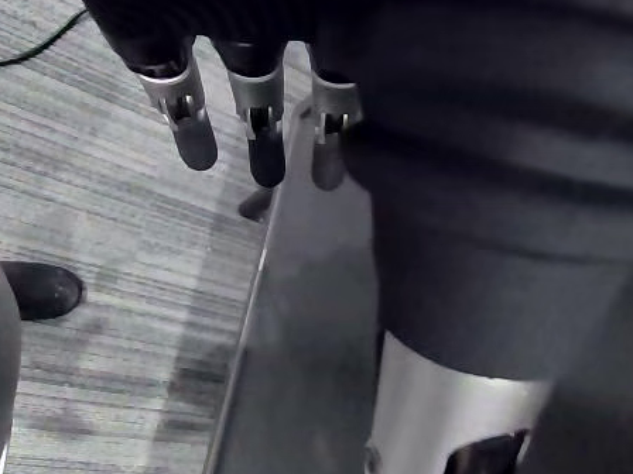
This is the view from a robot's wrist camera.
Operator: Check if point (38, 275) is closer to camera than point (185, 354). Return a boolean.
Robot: True
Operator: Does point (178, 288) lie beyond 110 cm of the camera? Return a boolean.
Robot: False
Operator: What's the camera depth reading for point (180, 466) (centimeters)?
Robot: 60.2
